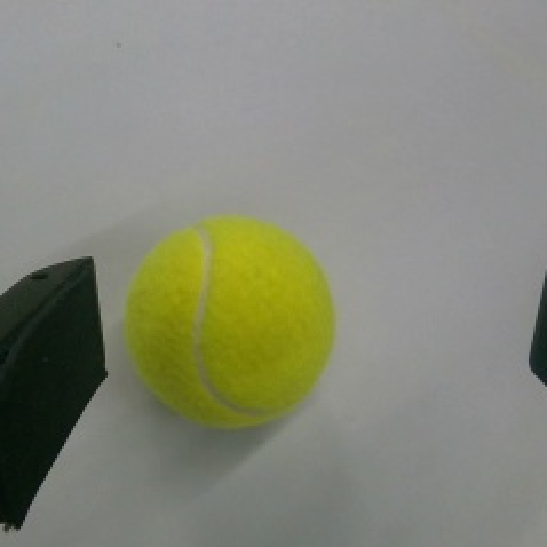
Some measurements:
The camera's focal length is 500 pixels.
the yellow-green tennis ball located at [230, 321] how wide 6.0 cm.
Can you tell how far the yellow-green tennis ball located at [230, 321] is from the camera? 13.1 cm.
